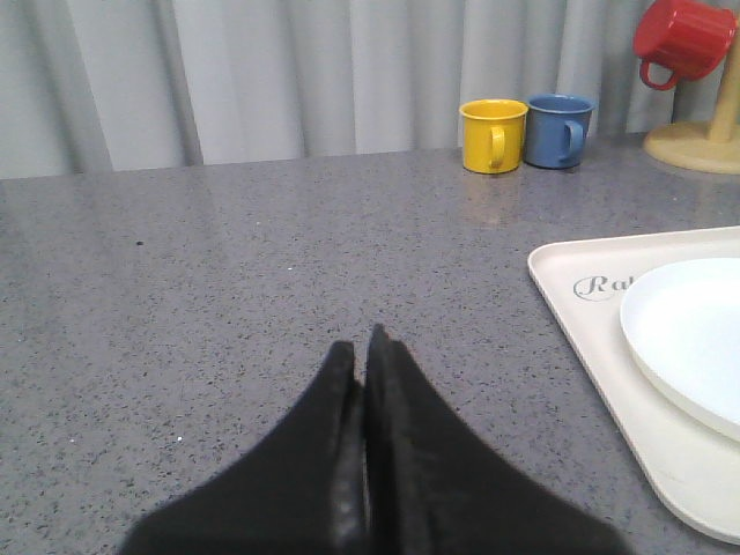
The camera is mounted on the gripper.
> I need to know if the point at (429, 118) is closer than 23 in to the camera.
No.
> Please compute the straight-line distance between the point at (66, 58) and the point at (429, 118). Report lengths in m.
Roughly 0.445 m in a straight line.
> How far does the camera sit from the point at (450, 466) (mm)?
It's roughly 72 mm from the lens.
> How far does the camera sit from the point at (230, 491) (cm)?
I'd estimate 6.5 cm.
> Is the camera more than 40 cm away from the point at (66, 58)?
Yes.
